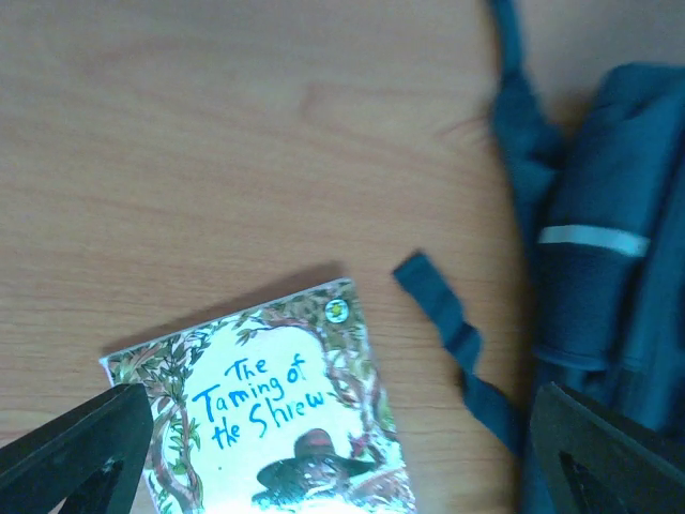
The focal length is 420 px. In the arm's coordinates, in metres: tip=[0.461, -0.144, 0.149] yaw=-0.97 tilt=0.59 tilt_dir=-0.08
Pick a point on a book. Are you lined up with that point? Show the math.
Book: at (272, 412)
Where the gripper would land: (244, 328)
Gap right in the image ≈ 0.015 m
Gap up in the image ≈ -0.045 m
Image right, in the arm's axes = (cos(yaw), sin(yaw)) = (cos(-0.97), sin(-0.97)) = (0.565, -0.825)
Image up, in the arm's axes = (-sin(yaw), cos(yaw)) = (0.825, 0.565)
Move = gap right × image right + gap up × image up = 0.015 × (0.565, -0.825) + (-0.045) × (0.825, 0.565) = (-0.029, -0.038) m
New position = tip + move = (0.461, -0.144) + (-0.029, -0.038) = (0.432, -0.182) m
Length of the move = √((-0.029)² + (-0.038)²) = 0.048 m
Lined up (within 0.02 m)? 0.048 ≥ 0.02, so no
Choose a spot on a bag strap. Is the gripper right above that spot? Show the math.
Bag strap: at (417, 275)
Where the gripper would land: (244, 328)
Gap right in the image ≈ 0.105 m
Gap up in the image ≈ 0.026 m
Image right, in the arm's axes = (cos(yaw), sin(yaw)) = (cos(-0.97), sin(-0.97)) = (0.565, -0.825)
Image up, in the arm's axes = (-sin(yaw), cos(yaw)) = (0.825, 0.565)
Move = gap right × image right + gap up × image up = 0.105 × (0.565, -0.825) + 0.026 × (0.825, 0.565) = (0.081, -0.072) m
New position = tip + move = (0.461, -0.144) + (0.081, -0.072) = (0.542, -0.216) m
Length of the move = √(0.081² + (-0.072)²) = 0.108 m
Lined up (within 0.02 m)? 0.108 ≥ 0.02, so no
